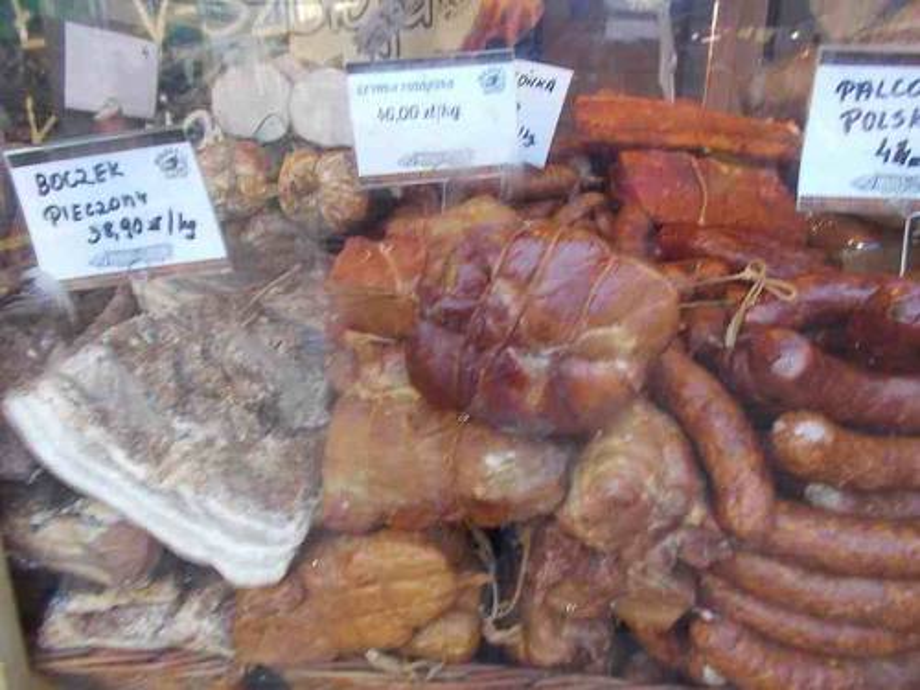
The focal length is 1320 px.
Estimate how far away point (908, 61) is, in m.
0.714
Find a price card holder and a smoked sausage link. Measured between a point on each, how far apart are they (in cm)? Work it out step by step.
Price card holder: pixel (433, 118), depth ≈ 74.3 cm
Smoked sausage link: pixel (718, 444), depth ≈ 71.8 cm
Gap across the image ≈ 23.8 cm
Depth gap = 74.3 − 71.8 = 2.5 cm
Distance = √(gap across the image² + depth gap²) = √(23.8² + 2.5²) = 23.9 cm
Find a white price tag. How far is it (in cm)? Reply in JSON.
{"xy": [116, 207], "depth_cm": 74.9}
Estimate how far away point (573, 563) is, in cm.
75.7
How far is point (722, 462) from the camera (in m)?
0.717
